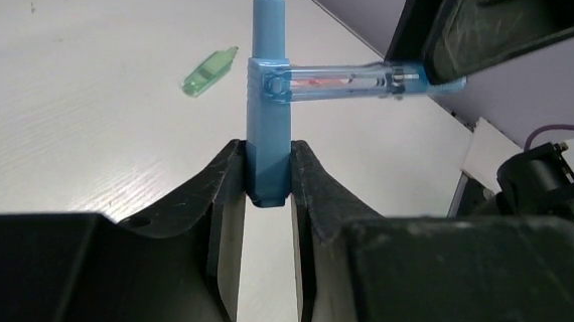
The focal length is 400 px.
- Quick check: the green pen @ 217,63 wider than 4.2 centimeters?
- No.
- Where along the depth axis is the blue pen @ 268,116, counting from the camera, in cm?
- 12.4 centimeters.
- Depth of the green pen @ 217,63 from the viewer, in cm?
- 48.2 centimeters.
